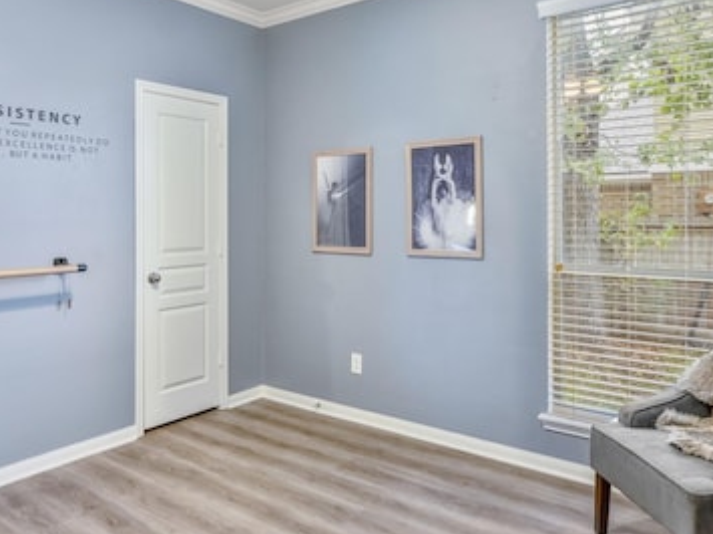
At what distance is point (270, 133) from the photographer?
4.36m

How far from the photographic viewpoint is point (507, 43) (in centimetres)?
327

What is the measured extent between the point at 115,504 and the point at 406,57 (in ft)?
9.43

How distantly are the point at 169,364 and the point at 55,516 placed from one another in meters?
1.25

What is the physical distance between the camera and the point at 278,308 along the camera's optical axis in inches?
174

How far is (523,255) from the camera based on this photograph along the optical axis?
3327 millimetres

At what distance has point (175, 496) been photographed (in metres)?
2.91

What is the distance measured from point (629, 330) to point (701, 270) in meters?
0.42

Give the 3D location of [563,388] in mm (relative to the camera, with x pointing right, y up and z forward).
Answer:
(1037, -604, 3282)

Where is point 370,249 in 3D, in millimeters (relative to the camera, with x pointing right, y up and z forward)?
(78, 118, 3894)

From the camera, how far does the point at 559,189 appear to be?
3209mm

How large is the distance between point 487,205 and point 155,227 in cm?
198

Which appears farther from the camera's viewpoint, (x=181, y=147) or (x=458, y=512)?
(x=181, y=147)

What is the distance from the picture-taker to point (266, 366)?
4.50m

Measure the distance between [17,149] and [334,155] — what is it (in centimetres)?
193

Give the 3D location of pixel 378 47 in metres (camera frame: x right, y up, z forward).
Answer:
(0.13, 1.39, 3.75)

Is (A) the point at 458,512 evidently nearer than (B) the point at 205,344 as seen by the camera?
Yes

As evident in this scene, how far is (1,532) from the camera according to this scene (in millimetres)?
2532

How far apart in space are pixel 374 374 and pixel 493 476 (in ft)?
3.18

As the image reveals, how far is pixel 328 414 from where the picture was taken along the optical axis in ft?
13.6

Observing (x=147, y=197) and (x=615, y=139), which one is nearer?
(x=615, y=139)
